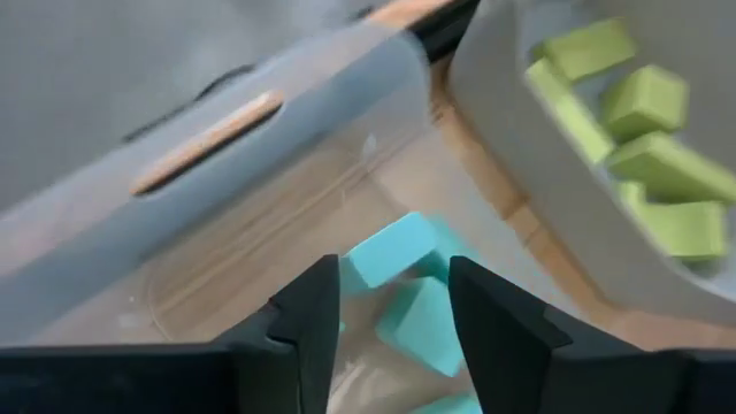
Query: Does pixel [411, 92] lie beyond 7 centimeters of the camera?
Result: Yes.
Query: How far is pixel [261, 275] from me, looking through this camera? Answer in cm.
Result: 16.9 centimeters.
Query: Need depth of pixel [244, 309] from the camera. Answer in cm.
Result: 16.5 centimeters.
